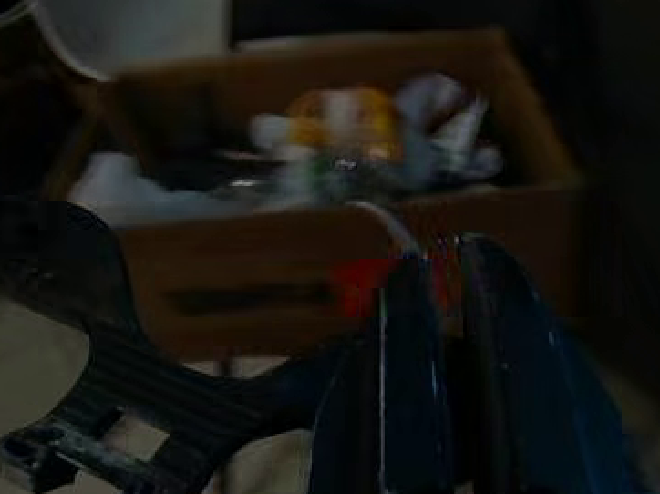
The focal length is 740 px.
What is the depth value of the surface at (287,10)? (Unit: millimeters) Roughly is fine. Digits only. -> 870
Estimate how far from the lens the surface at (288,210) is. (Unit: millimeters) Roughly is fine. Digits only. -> 592
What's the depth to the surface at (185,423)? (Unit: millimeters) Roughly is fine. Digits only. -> 108
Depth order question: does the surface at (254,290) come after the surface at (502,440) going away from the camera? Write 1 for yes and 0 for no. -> 1
